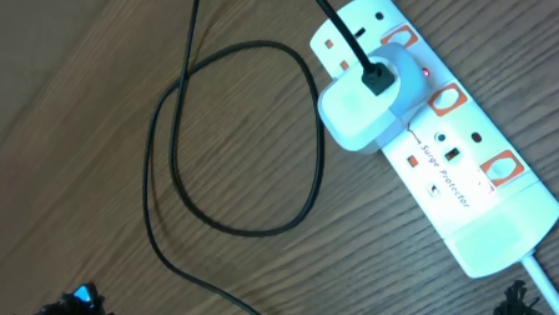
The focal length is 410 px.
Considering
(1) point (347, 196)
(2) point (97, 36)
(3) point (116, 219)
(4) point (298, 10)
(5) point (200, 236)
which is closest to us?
(1) point (347, 196)

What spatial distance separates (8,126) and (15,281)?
0.224 metres

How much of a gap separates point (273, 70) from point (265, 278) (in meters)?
0.180

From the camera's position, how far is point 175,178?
1.328 feet

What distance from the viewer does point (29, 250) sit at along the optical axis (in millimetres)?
550

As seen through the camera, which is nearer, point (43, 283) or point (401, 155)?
point (401, 155)

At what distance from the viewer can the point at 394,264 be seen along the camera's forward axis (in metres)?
0.285

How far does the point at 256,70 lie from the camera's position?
0.370m

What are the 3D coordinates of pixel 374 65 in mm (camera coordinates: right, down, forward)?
(53, -51, 224)

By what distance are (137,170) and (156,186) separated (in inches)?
1.40

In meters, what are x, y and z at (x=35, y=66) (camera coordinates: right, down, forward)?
(-0.320, -0.118, 0.548)

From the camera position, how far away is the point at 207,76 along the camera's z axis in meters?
0.402

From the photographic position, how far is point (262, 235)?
346 millimetres

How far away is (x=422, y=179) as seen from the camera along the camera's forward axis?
10.06 inches

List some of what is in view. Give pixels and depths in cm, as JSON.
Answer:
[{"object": "white adapter", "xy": [358, 113], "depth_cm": 24.8}]

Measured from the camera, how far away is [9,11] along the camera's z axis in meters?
0.474

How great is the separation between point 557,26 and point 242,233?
10.91 inches

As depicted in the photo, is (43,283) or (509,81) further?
(43,283)
